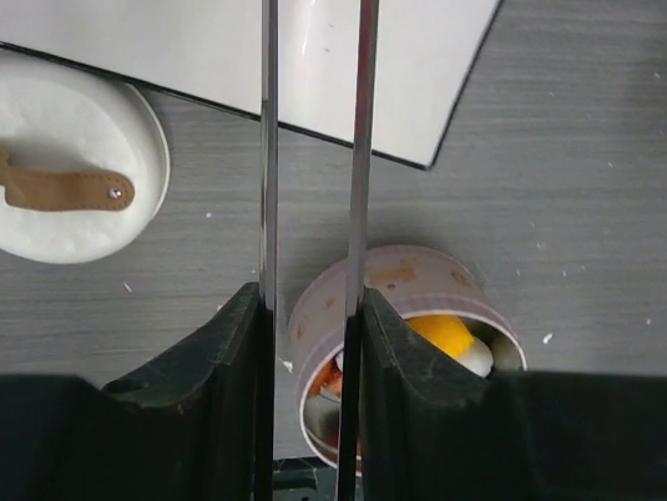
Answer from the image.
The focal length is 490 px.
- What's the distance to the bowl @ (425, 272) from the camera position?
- The depth is 11.0 in.
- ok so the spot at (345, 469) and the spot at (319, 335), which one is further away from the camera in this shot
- The spot at (319, 335) is the more distant one.
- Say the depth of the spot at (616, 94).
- 10.8 in from the camera.
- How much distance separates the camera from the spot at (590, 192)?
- About 12.1 in from the camera.
